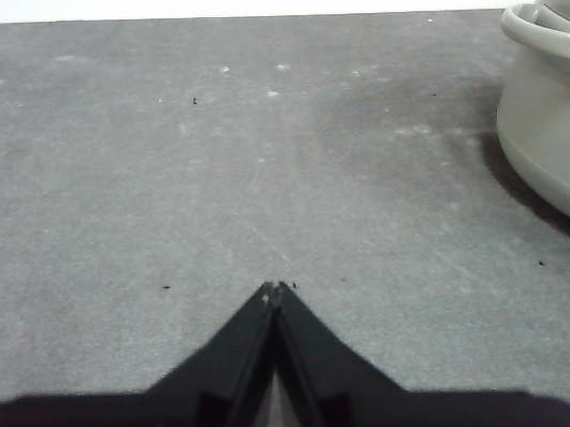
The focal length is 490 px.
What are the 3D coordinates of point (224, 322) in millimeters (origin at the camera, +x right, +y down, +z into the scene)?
(-32, 57, 259)

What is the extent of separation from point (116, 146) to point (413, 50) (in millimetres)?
369

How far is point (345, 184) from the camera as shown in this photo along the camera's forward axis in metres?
0.359

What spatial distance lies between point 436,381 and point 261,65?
40.4 centimetres

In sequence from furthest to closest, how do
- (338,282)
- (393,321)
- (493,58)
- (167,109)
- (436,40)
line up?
(436,40) > (493,58) > (167,109) > (338,282) > (393,321)

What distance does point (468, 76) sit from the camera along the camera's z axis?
51.4 cm

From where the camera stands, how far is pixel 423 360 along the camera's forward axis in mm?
242

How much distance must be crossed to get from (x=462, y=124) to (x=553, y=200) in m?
0.140

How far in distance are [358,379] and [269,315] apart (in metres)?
0.031

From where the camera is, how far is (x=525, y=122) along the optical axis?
1.040 feet

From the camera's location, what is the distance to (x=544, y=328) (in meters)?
0.259

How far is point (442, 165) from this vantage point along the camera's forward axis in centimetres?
38.1

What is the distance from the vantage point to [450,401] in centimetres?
5.6

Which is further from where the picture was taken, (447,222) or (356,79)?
(356,79)

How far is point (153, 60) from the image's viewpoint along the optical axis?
1.799 ft

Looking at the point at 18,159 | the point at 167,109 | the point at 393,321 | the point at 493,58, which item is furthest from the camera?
the point at 493,58

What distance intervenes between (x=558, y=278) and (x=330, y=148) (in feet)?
0.612

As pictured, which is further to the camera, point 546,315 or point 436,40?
point 436,40

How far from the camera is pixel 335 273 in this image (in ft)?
0.942

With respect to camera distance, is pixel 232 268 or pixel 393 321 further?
pixel 232 268

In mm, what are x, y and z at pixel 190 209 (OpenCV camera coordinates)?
(-65, -3, 334)

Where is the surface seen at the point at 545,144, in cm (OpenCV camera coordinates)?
(15.9, -4.2, 30.2)

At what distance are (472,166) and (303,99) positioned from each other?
173 millimetres
